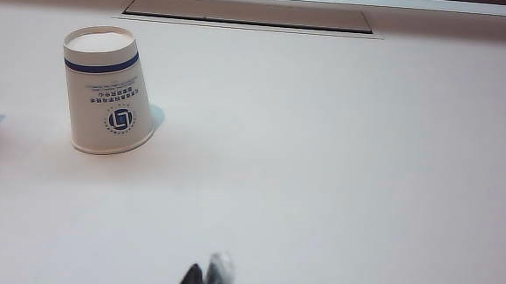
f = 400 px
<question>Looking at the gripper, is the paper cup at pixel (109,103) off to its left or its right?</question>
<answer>left</answer>
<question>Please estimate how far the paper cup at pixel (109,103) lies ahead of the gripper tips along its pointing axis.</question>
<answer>20.3 cm</answer>
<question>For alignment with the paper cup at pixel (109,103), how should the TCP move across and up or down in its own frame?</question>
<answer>9.9 cm to the left, 7.1 cm down</answer>
